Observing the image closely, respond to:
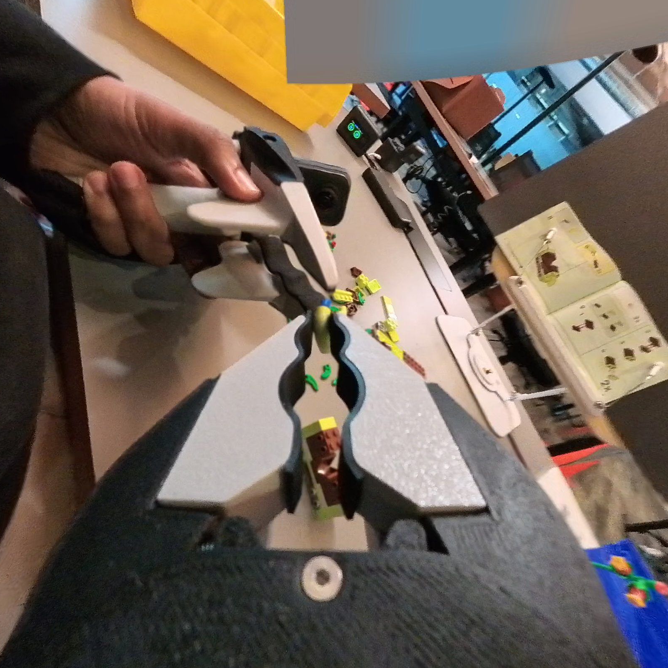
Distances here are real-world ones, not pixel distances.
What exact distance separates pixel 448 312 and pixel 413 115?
2102 millimetres

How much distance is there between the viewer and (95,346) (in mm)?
187

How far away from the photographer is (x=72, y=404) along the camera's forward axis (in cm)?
17.2

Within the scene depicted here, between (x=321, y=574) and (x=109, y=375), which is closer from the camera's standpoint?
(x=321, y=574)

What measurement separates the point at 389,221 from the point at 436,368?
12.89 inches

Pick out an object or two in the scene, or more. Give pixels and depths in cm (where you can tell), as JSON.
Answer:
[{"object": "open instruction booklet", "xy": [587, 304], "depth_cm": 47.2}, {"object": "blue box", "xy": [652, 622], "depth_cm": 36.5}, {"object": "table", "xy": [382, 226], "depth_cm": 63.5}, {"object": "blue pin", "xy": [325, 303]}, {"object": "yellow bin", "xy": [225, 21], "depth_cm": 40.5}, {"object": "white stand", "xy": [482, 374], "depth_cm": 59.2}]

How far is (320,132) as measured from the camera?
0.65 m

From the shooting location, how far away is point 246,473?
6.7 centimetres

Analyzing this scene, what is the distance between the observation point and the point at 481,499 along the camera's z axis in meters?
0.06

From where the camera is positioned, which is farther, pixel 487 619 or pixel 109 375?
pixel 109 375

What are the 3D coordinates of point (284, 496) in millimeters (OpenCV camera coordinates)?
(-11, 35, 71)

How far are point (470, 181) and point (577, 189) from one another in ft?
5.61

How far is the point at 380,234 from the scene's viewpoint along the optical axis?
1.988 feet

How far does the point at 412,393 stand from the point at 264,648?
0.205 ft

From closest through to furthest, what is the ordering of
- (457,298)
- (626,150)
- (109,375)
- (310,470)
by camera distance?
(109,375) → (310,470) → (626,150) → (457,298)

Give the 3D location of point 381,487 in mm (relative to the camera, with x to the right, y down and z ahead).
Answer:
(9, 31, 67)

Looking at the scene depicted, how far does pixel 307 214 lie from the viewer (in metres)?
0.16

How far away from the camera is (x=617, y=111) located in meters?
4.20
